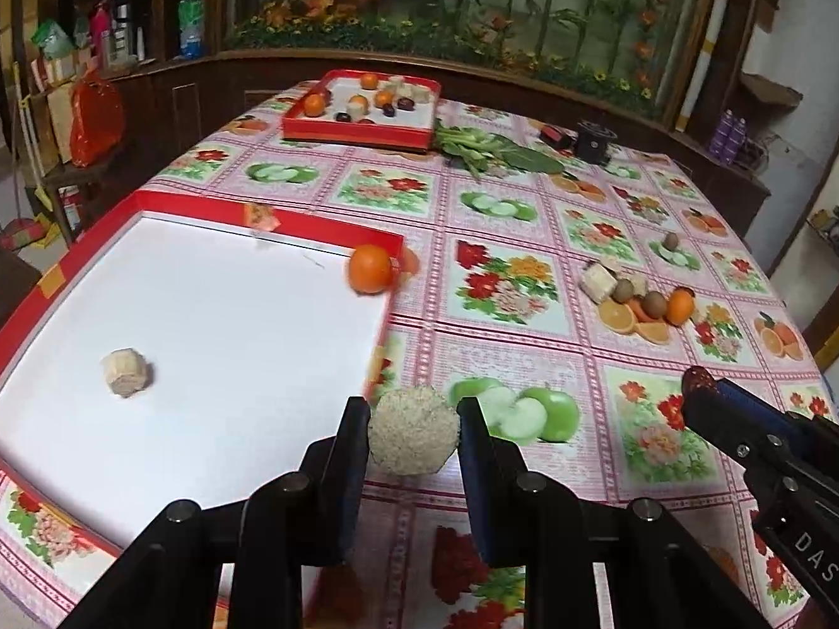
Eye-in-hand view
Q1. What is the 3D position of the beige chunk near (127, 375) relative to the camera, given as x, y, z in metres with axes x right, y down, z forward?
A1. (-0.148, 0.035, 0.161)

